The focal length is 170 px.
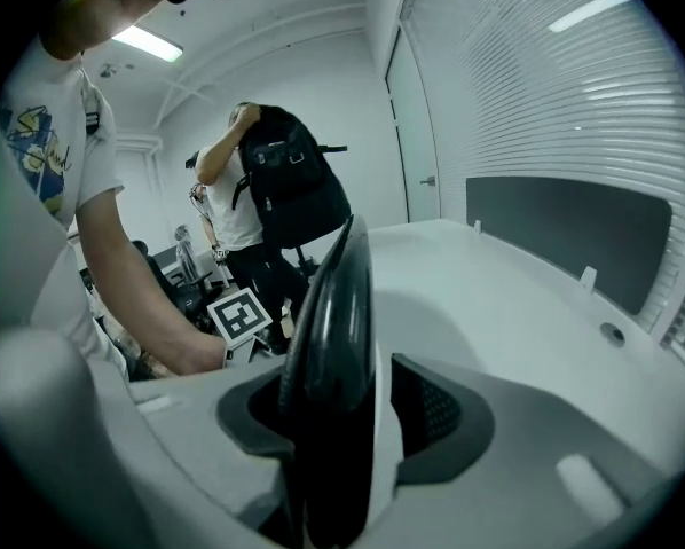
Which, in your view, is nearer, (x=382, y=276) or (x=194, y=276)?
(x=382, y=276)

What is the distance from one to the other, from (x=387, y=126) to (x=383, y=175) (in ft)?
1.926

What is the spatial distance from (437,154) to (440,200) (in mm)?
311

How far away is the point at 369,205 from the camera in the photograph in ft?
6.523

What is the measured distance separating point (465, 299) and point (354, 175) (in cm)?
198.3

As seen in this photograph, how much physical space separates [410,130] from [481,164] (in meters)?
1.047

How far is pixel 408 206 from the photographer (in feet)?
6.113

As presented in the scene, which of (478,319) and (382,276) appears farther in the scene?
(382,276)

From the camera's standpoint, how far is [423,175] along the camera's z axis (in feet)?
3.995

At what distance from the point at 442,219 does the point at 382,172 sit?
46.87 inches

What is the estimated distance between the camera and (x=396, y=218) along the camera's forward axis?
1991mm

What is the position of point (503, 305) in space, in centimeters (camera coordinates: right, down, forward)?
(31.5, 6.3, 25.8)

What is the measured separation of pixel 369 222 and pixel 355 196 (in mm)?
365

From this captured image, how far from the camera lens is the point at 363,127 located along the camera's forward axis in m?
1.605

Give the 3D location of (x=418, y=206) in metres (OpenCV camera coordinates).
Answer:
(0.736, -0.660, 1.518)

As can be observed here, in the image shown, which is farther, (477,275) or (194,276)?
(194,276)

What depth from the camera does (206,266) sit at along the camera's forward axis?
257.8 centimetres

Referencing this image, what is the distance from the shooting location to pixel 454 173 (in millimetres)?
767

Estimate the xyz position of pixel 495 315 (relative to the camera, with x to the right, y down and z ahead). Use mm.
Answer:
(279, 78, 247)

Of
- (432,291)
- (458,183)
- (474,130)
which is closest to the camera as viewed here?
(432,291)

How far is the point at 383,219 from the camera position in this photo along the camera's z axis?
2029mm

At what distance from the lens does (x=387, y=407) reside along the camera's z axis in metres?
0.179

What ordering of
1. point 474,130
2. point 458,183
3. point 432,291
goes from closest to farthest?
point 432,291 → point 474,130 → point 458,183
